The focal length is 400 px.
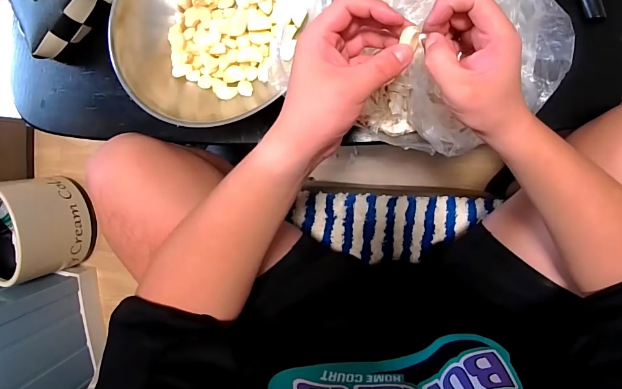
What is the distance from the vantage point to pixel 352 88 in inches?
10.56

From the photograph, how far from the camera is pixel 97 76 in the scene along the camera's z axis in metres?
0.481

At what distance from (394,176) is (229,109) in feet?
1.608

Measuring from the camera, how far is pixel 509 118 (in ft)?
0.865

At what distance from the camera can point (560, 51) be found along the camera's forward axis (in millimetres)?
327

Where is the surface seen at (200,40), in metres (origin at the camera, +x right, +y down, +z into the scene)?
(-0.133, -0.175, 0.431)

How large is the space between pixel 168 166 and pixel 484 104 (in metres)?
0.297

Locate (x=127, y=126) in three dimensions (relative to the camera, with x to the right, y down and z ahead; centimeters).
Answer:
(-23.7, -8.1, 47.0)

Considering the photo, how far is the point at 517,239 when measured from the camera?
1.326 feet

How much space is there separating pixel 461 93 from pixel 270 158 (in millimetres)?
145

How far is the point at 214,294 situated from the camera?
1.080ft

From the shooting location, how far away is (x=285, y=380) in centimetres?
27.3

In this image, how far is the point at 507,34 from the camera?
230 mm

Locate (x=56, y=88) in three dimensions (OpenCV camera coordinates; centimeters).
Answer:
(-38.2, -14.2, 49.1)

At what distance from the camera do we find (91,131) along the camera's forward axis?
19.30 inches
